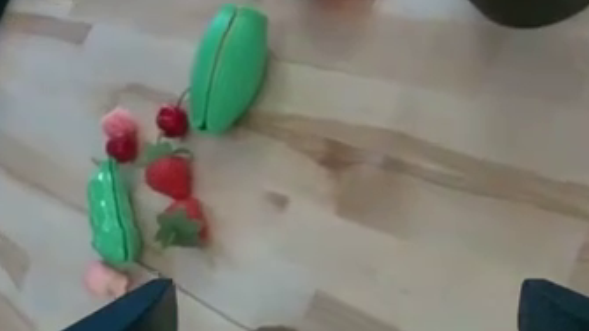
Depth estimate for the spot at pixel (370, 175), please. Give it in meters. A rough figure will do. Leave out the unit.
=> 0.34
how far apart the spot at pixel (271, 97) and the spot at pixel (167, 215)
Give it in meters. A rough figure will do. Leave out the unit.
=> 0.11
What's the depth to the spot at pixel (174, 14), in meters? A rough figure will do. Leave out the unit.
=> 0.50
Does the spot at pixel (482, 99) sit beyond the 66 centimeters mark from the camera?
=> no
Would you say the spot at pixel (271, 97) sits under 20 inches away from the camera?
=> yes
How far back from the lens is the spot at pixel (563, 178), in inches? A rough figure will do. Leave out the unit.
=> 11
